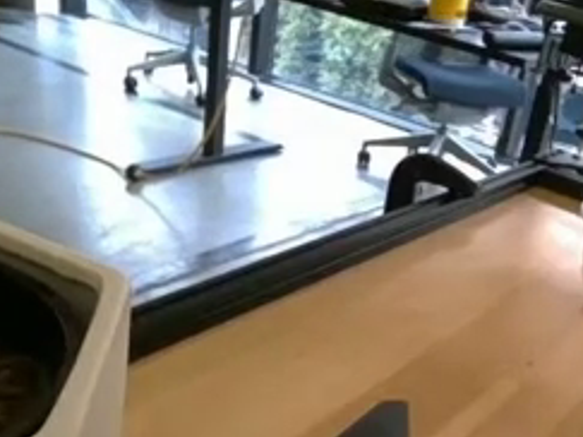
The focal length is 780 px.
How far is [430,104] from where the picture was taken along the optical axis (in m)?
3.508

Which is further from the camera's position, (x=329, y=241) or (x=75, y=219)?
(x=75, y=219)

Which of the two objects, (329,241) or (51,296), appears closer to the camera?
(51,296)

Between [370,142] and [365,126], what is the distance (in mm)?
164

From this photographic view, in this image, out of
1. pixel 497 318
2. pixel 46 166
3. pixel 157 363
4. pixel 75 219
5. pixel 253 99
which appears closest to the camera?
pixel 157 363

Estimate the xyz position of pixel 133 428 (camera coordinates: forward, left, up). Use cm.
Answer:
(37.5, 7.4, -9.9)

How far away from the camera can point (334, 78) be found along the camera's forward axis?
12.406 ft

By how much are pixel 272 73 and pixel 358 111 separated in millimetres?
534

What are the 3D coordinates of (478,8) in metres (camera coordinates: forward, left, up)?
(2.460, -0.592, 0.660)

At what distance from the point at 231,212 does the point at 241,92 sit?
110.7 centimetres

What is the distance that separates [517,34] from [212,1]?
139.7cm

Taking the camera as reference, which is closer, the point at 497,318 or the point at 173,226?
the point at 497,318

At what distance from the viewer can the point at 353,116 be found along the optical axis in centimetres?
371.0

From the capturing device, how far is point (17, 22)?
16.410ft

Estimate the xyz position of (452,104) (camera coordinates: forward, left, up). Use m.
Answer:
(3.335, -0.692, 0.489)

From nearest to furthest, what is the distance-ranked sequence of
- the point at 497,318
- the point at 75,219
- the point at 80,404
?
the point at 80,404, the point at 497,318, the point at 75,219

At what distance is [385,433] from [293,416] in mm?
313

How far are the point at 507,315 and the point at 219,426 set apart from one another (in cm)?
23.6

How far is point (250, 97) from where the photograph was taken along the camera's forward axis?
12.791ft

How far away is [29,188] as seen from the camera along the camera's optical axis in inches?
116.53

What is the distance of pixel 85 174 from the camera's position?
10.451 ft

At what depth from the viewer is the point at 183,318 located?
1.490 feet

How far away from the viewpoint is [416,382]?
0.435 m
